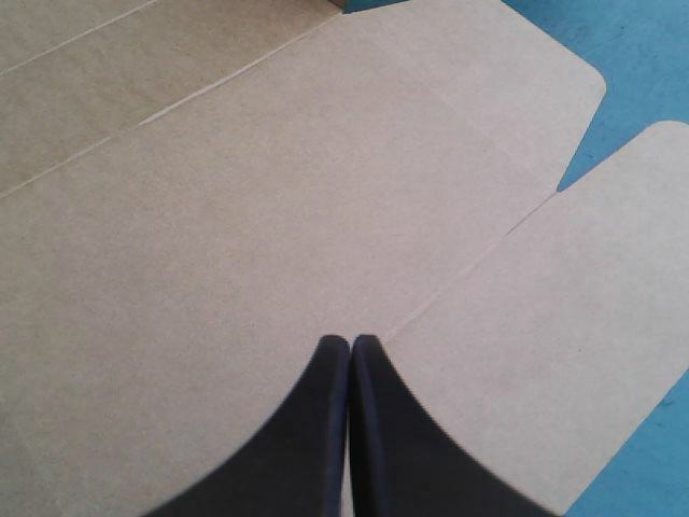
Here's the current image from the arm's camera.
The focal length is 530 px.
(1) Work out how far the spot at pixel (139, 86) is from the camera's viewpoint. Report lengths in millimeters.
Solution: The depth is 323 millimeters.
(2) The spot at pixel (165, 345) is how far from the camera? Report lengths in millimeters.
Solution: Somewhere near 247 millimeters.
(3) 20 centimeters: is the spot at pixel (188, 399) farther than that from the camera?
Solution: Yes.
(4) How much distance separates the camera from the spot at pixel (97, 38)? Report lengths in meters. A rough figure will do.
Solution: 0.34 meters.
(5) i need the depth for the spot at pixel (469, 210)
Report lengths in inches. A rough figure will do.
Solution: 11 inches.
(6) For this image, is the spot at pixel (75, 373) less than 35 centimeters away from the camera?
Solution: Yes.
